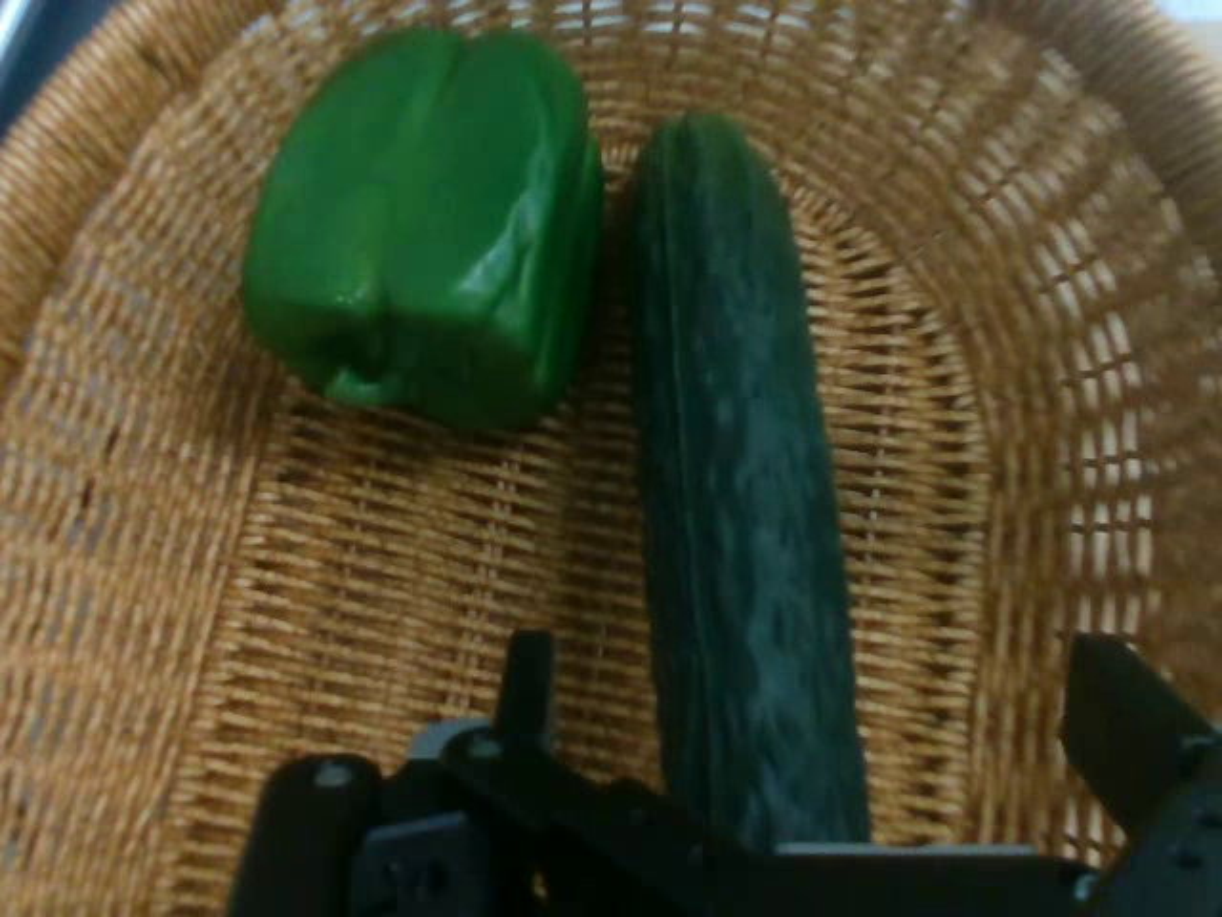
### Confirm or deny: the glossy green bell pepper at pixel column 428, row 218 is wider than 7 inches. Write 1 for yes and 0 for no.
0

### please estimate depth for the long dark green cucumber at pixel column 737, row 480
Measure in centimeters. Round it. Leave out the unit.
21

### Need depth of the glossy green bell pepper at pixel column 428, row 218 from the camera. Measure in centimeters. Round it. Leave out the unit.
23

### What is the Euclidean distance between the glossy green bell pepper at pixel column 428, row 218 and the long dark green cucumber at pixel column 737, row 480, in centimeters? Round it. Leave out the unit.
8

